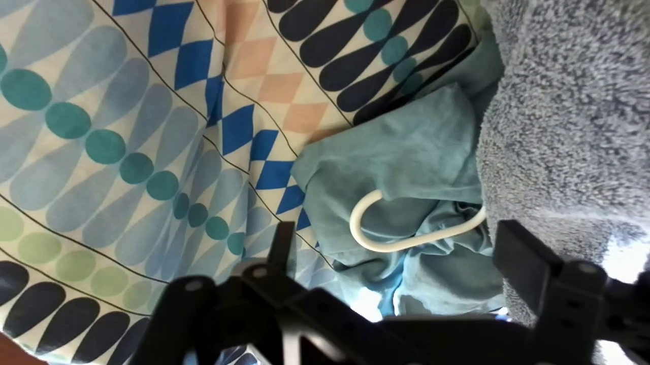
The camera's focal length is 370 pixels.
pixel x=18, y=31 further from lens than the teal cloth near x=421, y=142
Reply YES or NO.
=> NO
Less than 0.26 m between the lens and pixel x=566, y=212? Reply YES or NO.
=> YES
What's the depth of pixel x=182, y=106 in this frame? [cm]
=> 22.1
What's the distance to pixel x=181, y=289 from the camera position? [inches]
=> 4.1
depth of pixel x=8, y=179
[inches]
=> 7.2
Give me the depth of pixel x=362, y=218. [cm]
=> 28.6
